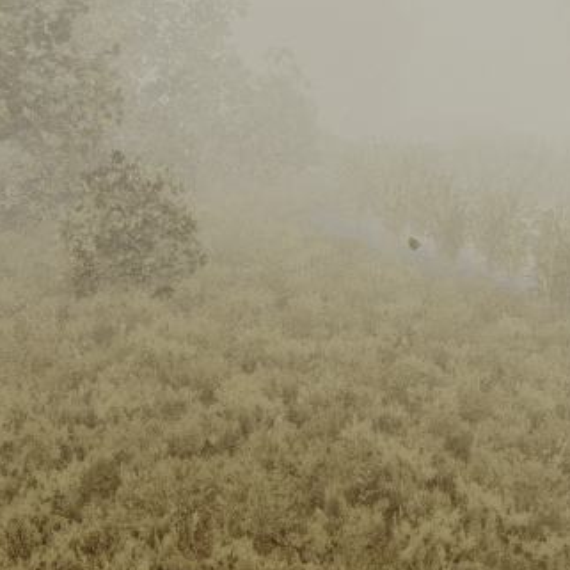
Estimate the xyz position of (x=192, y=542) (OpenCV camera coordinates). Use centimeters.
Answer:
(-79, 226, 488)

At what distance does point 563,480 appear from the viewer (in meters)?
4.89

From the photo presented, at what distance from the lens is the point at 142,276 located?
10494 mm

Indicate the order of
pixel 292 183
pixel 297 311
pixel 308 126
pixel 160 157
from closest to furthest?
pixel 297 311 < pixel 160 157 < pixel 292 183 < pixel 308 126

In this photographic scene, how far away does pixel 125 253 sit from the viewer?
1029 cm

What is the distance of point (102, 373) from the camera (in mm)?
7369

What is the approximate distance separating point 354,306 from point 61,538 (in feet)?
19.6

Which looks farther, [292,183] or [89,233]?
[292,183]

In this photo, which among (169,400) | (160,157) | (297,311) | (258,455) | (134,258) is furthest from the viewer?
(160,157)

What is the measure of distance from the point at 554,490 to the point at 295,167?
1910 cm

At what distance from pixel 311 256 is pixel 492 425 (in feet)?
23.0

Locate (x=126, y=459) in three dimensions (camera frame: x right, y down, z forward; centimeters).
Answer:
(-159, 179, 582)

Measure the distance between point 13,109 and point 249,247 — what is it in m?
4.74

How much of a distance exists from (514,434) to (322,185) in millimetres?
17136

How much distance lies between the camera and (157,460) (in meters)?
5.66

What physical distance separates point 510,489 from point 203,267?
297 inches

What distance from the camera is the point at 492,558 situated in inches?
174

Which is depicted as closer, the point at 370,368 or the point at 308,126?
the point at 370,368

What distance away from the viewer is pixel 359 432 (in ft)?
20.0

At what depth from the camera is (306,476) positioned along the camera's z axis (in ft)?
18.2

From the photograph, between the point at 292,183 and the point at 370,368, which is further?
the point at 292,183

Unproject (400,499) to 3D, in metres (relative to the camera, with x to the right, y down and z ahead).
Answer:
(1.12, 2.08, 5.25)
